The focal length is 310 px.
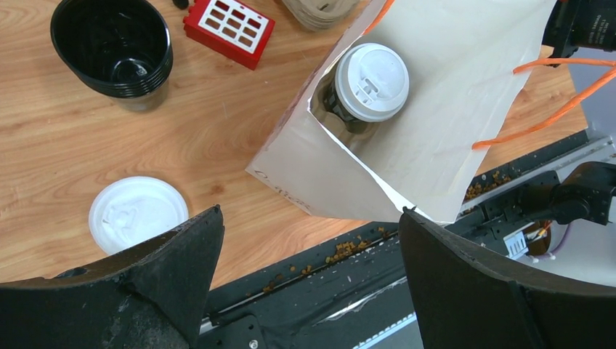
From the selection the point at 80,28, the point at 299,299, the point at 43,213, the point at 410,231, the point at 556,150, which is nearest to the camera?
the point at 410,231

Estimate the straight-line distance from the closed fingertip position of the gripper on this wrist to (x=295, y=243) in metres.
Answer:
0.285

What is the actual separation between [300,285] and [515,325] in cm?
38.0

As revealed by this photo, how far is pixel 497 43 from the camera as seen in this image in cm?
27.1

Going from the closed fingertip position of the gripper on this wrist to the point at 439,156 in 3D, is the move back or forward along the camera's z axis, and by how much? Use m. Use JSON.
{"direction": "forward", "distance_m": 0.091}

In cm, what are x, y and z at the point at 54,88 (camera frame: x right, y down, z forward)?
(-29.5, -10.1, 35.2)

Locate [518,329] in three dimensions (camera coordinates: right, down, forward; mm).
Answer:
(42, 31, 63)

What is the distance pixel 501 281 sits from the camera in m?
0.070

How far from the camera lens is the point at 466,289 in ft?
0.276

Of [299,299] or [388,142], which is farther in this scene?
[299,299]

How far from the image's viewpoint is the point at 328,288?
43.4 cm

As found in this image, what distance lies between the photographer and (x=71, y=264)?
1.117 feet

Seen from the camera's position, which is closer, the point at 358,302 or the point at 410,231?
the point at 410,231

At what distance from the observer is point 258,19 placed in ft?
1.334

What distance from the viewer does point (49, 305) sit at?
1.97 inches

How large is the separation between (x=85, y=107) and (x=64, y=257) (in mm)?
171

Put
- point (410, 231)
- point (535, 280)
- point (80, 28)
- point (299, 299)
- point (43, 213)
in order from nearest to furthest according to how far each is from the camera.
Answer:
1. point (535, 280)
2. point (410, 231)
3. point (80, 28)
4. point (43, 213)
5. point (299, 299)

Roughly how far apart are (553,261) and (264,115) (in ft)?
1.904

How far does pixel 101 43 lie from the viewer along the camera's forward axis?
313 millimetres

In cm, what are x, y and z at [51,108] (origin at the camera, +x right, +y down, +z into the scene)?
(-29.6, -7.7, 34.9)

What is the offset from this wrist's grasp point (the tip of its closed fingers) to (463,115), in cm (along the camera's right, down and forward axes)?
(12.1, -6.6, 10.0)

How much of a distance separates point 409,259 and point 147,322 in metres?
0.099

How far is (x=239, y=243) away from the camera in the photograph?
0.402m

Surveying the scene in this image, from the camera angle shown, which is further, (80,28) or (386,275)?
(386,275)

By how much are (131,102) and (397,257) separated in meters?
0.401

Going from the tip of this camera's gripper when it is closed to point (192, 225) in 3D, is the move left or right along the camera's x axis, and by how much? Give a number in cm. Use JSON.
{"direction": "left", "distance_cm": 4.3}

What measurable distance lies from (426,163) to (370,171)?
0.093 m
